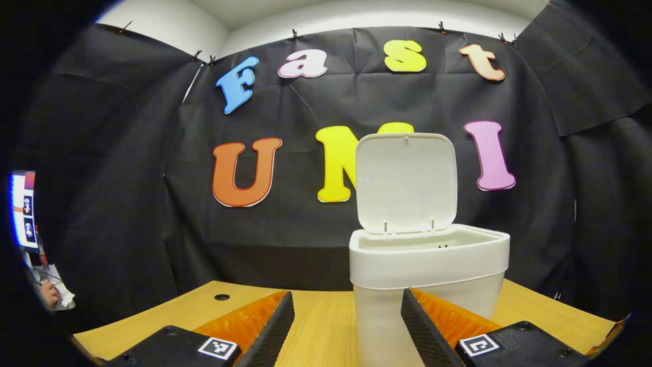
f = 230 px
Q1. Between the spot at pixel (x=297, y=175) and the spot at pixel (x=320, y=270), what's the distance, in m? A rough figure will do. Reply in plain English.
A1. As the crow flies, the spot at pixel (x=297, y=175) to the spot at pixel (x=320, y=270) is 0.36 m.

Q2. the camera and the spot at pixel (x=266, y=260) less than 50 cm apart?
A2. No.

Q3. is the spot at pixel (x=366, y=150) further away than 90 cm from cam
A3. No.

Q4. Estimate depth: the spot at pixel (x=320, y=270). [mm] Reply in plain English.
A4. The z-distance from the camera to the spot at pixel (x=320, y=270) is 636 mm.

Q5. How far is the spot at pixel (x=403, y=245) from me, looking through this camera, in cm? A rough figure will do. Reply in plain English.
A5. In camera coordinates, the spot at pixel (x=403, y=245) has a depth of 34 cm.

